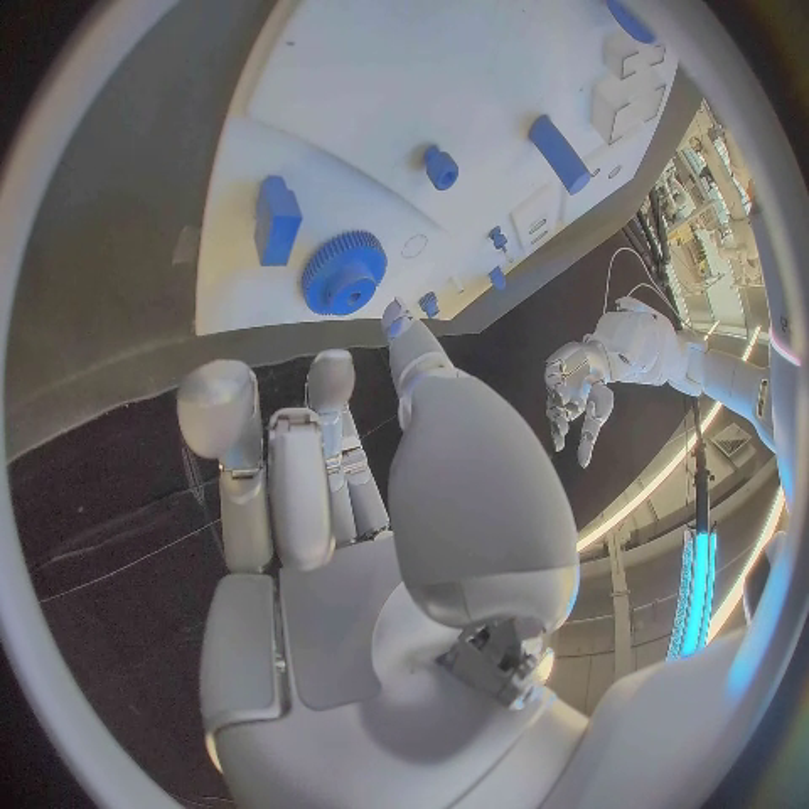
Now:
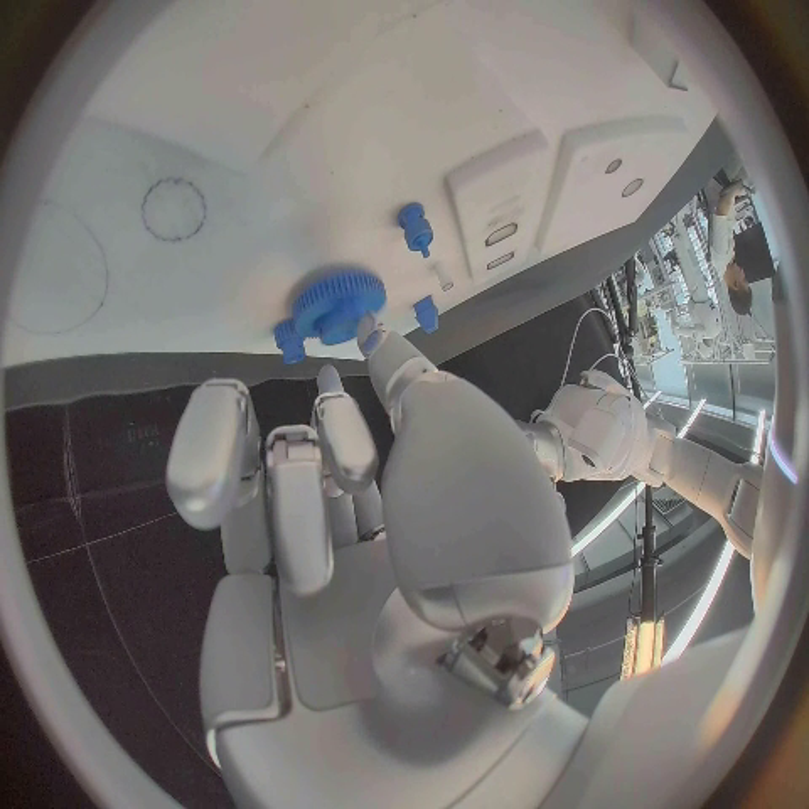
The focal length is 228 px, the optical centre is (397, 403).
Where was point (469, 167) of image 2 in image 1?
[519, 207]
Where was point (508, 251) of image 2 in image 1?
[543, 231]
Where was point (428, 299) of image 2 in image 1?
[497, 268]
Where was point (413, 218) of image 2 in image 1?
[497, 234]
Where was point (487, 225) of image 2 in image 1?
[529, 225]
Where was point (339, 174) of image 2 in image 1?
[471, 225]
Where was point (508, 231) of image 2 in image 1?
[541, 223]
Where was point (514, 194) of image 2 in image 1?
[541, 208]
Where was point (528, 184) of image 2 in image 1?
[548, 201]
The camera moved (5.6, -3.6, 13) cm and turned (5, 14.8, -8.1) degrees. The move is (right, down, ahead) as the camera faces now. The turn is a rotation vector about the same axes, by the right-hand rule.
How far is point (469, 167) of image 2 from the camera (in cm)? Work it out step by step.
Match in image 1: (519, 207)
Lens distortion: too large to triangulate
Depth ≈ 7.8 cm
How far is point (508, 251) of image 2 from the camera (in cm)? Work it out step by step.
Match in image 1: (543, 231)
Lens distortion: too large to triangulate
Depth ≈ 15.2 cm
